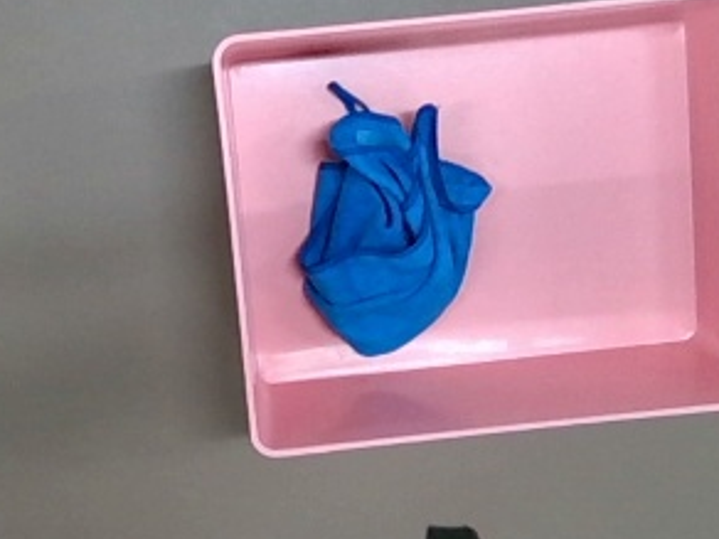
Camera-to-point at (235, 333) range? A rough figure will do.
The camera is 63 centimetres from the point at (235, 333).
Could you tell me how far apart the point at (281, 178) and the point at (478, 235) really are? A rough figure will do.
Straight line: 14 centimetres.
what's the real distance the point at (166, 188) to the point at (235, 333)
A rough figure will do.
approx 11 centimetres
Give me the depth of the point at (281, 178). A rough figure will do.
The point at (281, 178) sits about 62 centimetres away.
